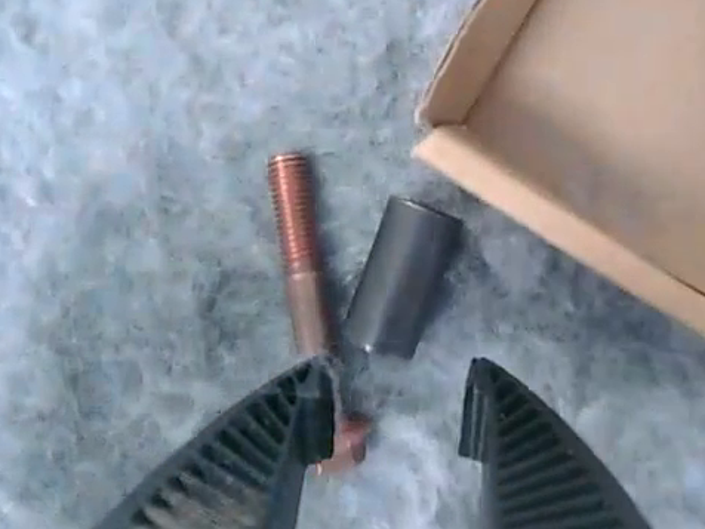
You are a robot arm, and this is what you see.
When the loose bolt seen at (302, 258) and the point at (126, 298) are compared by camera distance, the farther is the point at (126, 298).
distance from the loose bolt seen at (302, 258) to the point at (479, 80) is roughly 5.9 cm
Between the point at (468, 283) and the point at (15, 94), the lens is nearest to the point at (468, 283).
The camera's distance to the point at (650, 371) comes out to 15.8 cm.
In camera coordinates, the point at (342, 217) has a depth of 17.1 cm.
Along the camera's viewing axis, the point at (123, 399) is 19.4 cm out.
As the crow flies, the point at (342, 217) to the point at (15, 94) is 9.9 cm.
